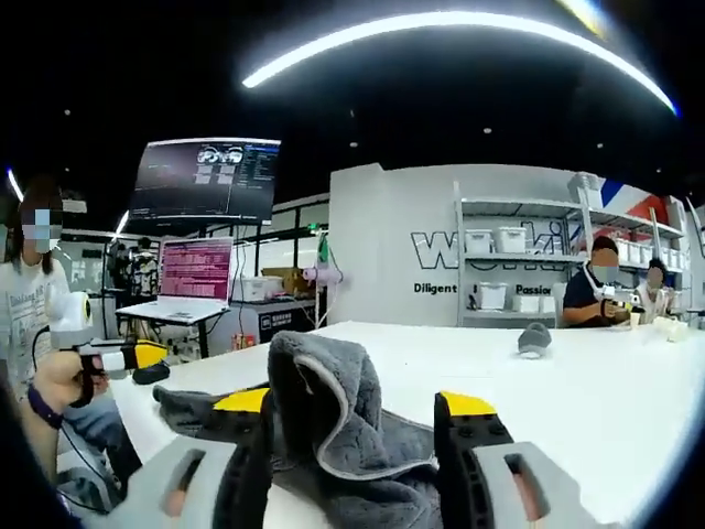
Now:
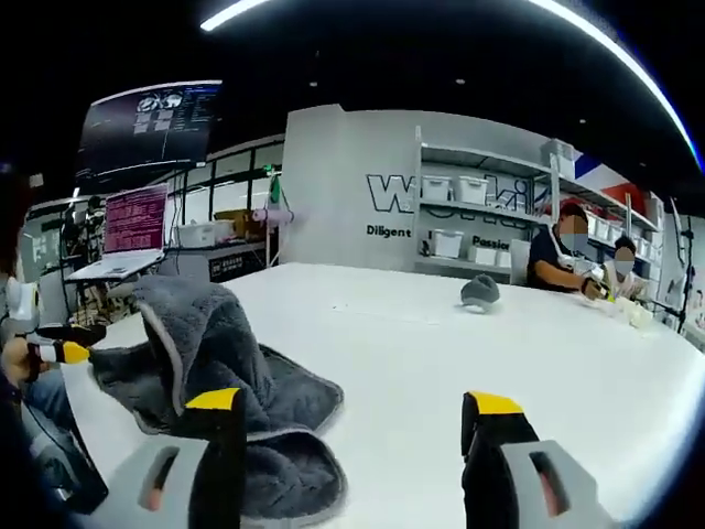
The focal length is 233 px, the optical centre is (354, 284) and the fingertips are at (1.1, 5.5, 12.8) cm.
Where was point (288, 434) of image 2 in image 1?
[411, 468]
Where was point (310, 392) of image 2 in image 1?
[411, 436]
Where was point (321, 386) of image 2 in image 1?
[418, 429]
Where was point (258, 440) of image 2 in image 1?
[386, 476]
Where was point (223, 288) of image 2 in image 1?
[360, 346]
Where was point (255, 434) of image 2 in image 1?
[381, 471]
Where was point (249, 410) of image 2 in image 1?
[376, 451]
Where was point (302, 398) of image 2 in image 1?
[406, 441]
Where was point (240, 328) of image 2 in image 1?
[373, 381]
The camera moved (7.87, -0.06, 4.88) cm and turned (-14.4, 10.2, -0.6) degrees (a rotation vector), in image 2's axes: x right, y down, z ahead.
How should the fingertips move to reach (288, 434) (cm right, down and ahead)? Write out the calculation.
Match in image 1: (411, 468)
Lens distortion: too large to triangulate
Depth ≈ 17.1 cm
Right of the camera ≈ -6.0 cm
Down from the camera ≈ 13.5 cm
Offset = (right, down, depth) - fingertips = (-6.0, 13.5, 17.1) - (1.1, 5.5, 12.8) = (-7.1, 8.0, 4.3) cm
Would the fingertips close on that exact spot? no
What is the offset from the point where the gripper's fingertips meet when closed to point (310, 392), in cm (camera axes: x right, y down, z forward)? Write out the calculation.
Match in image 1: (411, 436)
Lens distortion: too large to triangulate
Depth ≈ 26.3 cm
Right of the camera ≈ -5.5 cm
Down from the camera ≈ 13.5 cm
Offset = (right, down, depth) - fingertips = (-5.5, 13.5, 26.3) - (1.1, 5.5, 12.8) = (-6.6, 8.0, 13.5) cm
Would the fingertips close on that exact spot? no
